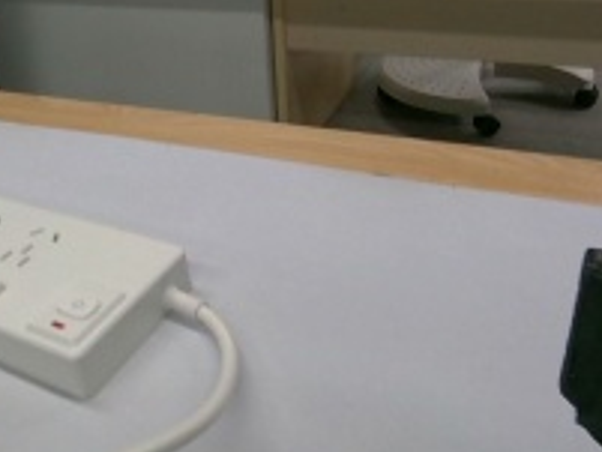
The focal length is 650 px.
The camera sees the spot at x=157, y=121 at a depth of 55.4 centimetres.
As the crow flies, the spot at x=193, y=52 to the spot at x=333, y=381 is 147.1 centimetres.
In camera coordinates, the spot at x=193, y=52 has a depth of 162.7 centimetres.
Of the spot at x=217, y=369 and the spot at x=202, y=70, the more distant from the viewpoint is the spot at x=202, y=70.
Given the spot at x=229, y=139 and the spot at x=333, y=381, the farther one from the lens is the spot at x=229, y=139.
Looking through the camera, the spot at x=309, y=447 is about 24.8 centimetres away.
